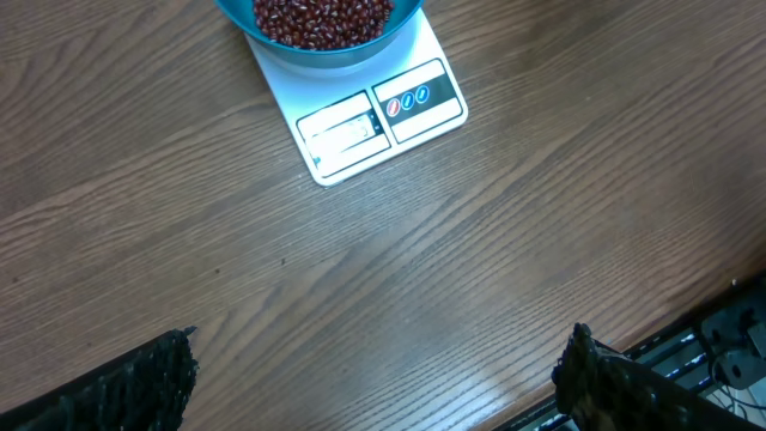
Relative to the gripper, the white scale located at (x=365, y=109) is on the left.
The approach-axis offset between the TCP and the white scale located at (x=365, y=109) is 0.275 meters.
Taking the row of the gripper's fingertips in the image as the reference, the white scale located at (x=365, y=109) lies above it.
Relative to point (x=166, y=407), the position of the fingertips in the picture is higher.
